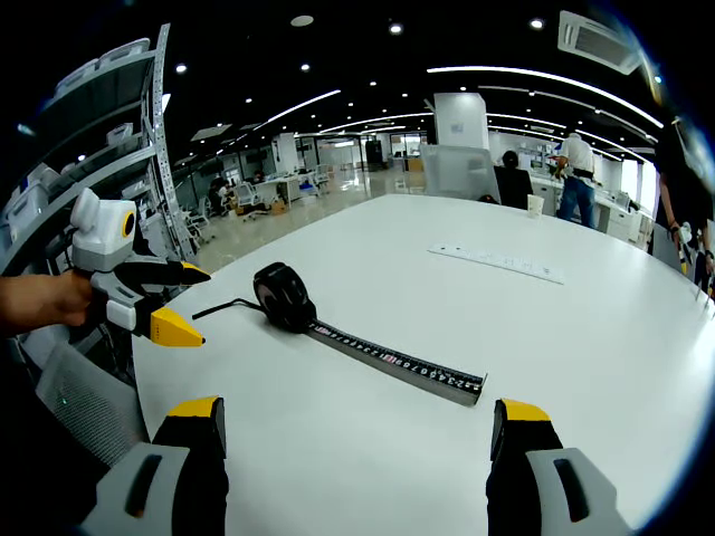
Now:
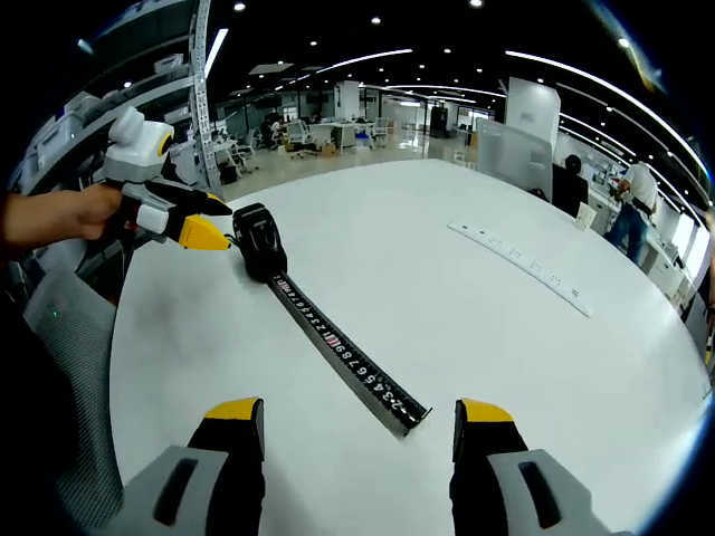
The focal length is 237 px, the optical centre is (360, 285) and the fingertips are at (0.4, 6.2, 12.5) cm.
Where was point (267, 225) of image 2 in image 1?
[297, 280]
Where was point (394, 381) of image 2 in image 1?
[451, 369]
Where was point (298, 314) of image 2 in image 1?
[350, 348]
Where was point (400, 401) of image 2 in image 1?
[461, 380]
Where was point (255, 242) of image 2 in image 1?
[288, 297]
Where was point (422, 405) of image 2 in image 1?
[478, 376]
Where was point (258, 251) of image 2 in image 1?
[291, 305]
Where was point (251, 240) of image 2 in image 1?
[284, 296]
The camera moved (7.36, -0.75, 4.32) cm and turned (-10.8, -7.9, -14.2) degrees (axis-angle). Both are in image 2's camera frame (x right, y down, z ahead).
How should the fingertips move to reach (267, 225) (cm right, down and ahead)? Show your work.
Same point in image 1: (297, 280)
Lens distortion: too large to triangulate
Estimated depth ≈ 25.4 cm
Right of the camera ≈ -10.8 cm
Down from the camera ≈ -7.1 cm
From the fingertips = (right, down, depth) − fingertips = (-10.8, -7.1, 25.4) − (0.4, 6.2, 12.5) = (-11.2, -13.3, 12.9) cm
Between the fingers? no
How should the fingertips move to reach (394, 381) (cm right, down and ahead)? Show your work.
Same point in image 1: (451, 369)
Lens distortion: small
Without the rotation = (451, 369) rotated by (10.8, 7.9, 14.2) degrees = (465, 348)
Disparity in x = 465 − 394 = 71 px
Pixels from centre = 465 − 360 = 105 px
Depth = (focal length × move right − pixels from centre × move ahead) ÷ disparity = (237 × 7.36 − 105 × 4.32) ÷ 71 = (1744.32 − 453.6) ÷ 71 = 1290.72 ÷ 71 = 18.2 cm
Right of the camera ≈ 2.8 cm
Down from the camera ≈ 7.9 cm
From the fingertips = (right, down, depth) − fingertips = (2.8, 7.9, 18.2) − (0.4, 6.2, 12.5) = (2.4, 1.7, 5.7) cm
Between the fingers? no
